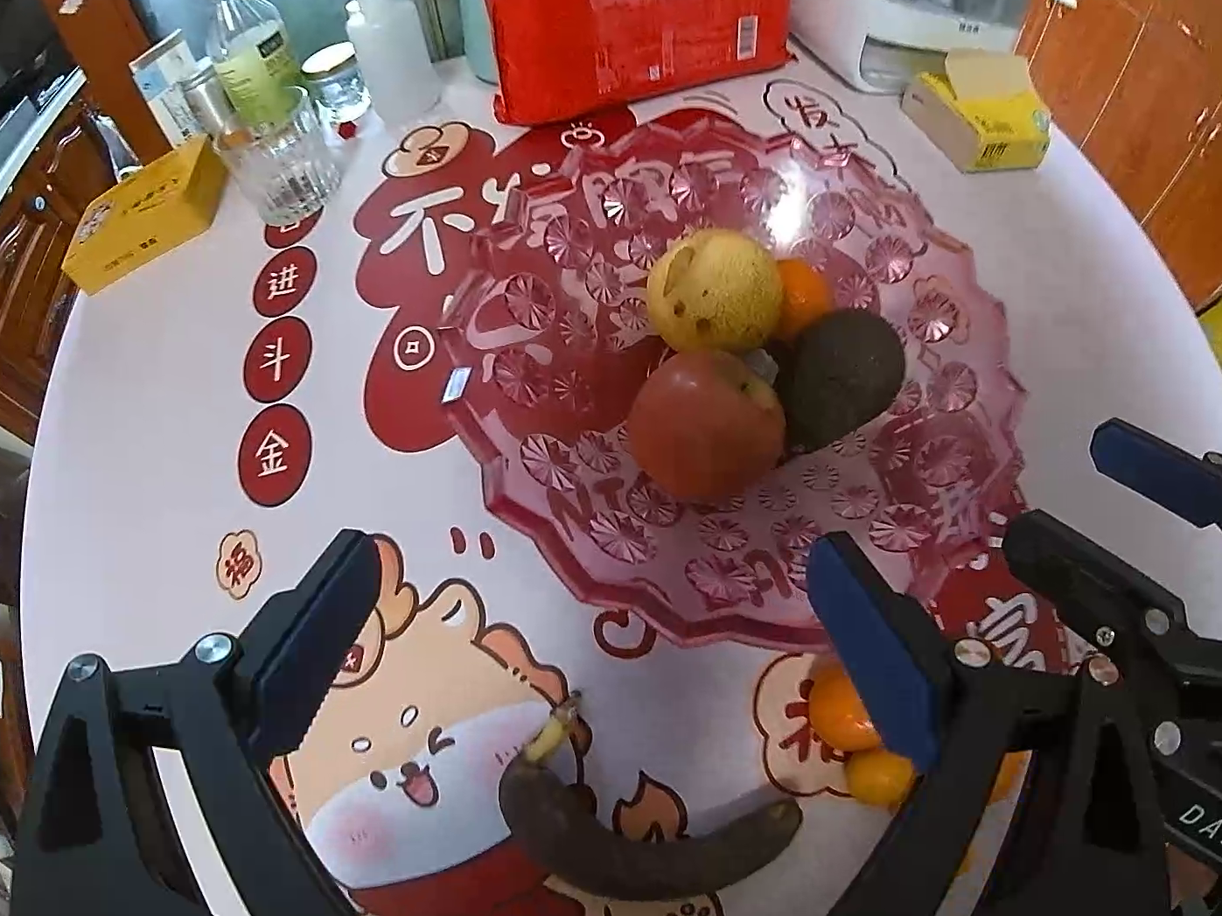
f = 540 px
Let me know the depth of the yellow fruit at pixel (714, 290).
23.0cm
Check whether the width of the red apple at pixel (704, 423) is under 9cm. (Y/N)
Y
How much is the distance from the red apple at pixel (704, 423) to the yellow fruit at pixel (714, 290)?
6.2cm
